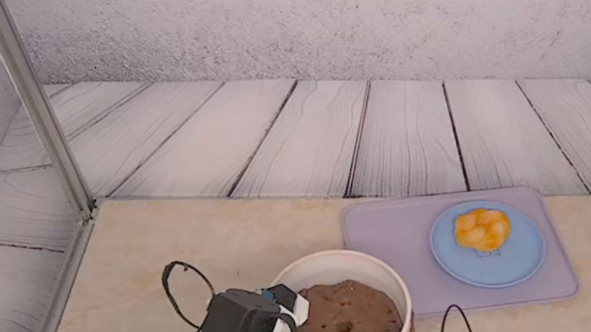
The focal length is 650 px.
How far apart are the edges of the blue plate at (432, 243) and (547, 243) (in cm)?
19.9
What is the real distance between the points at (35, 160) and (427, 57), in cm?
68.2
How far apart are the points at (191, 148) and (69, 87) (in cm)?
22.1
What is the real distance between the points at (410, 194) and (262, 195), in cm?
28.7
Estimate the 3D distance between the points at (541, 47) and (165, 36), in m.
0.59
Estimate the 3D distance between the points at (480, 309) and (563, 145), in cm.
35.8
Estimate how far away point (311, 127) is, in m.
1.15
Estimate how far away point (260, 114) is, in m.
1.12
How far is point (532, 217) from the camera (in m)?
1.18
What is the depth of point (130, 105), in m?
1.11
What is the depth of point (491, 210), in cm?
117.0
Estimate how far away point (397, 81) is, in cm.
108.2
